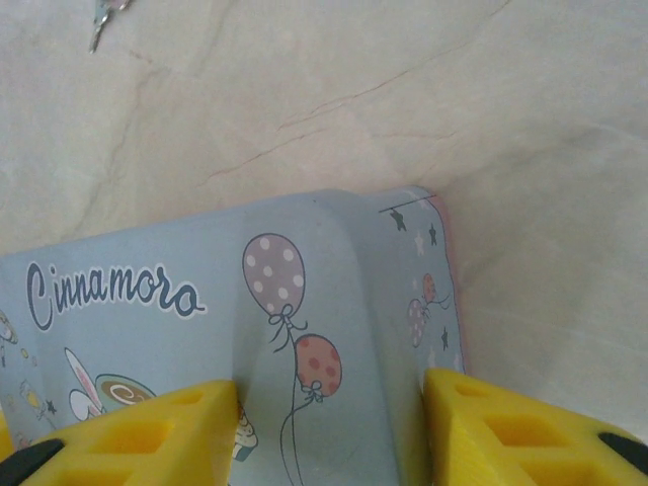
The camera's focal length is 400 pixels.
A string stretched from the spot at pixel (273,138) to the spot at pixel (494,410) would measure 12.7 cm.
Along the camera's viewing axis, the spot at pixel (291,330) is 7.8 cm out.
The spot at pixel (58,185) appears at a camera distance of 24.7 cm.
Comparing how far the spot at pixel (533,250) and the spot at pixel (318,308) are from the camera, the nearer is the spot at pixel (318,308).
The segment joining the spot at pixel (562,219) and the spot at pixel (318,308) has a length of 8.6 cm.
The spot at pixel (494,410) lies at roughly 7.1 cm from the camera.
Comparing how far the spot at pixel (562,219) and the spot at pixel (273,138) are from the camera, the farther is the spot at pixel (273,138).
